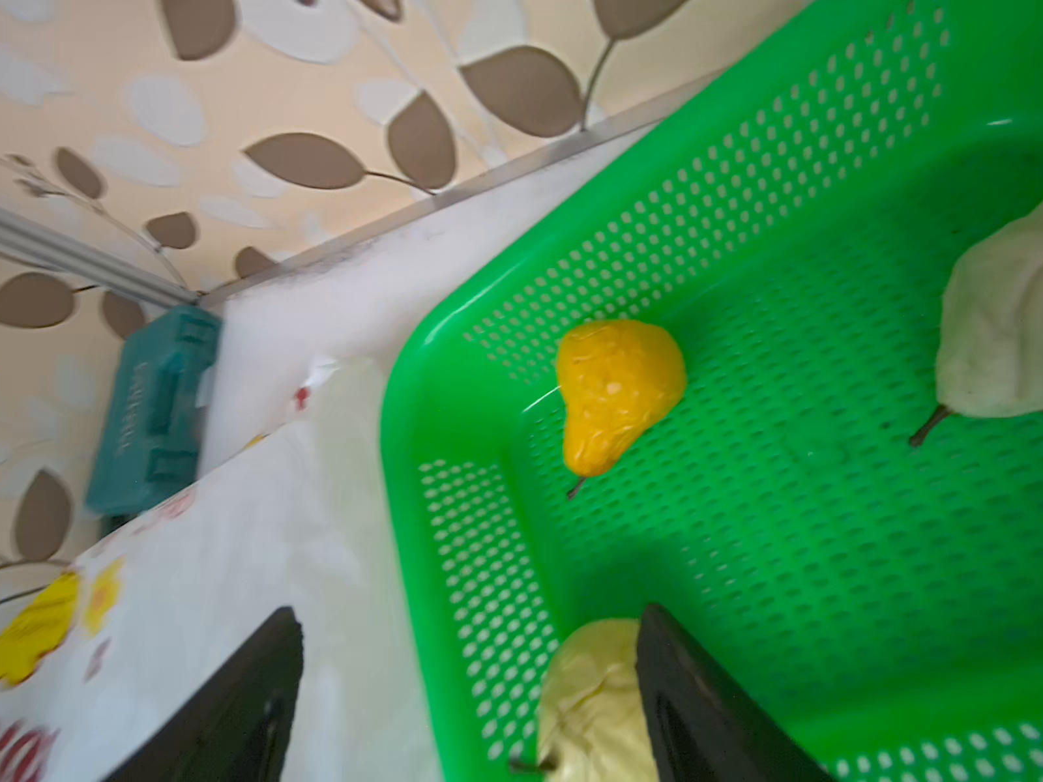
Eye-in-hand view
The width across the orange-yellow pear at pixel (622, 362) works out to 6.0 centimeters.
